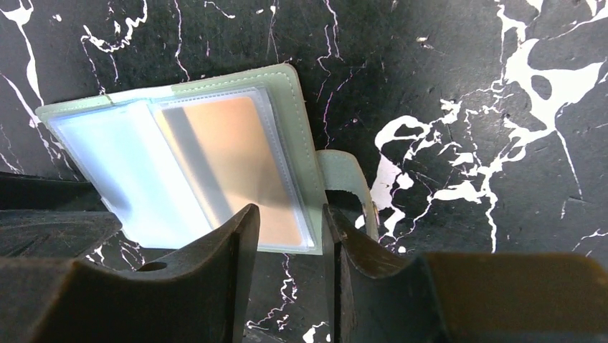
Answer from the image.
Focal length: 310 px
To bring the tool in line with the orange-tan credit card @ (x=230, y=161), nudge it left.
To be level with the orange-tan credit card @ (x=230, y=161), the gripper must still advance 0.8 in.
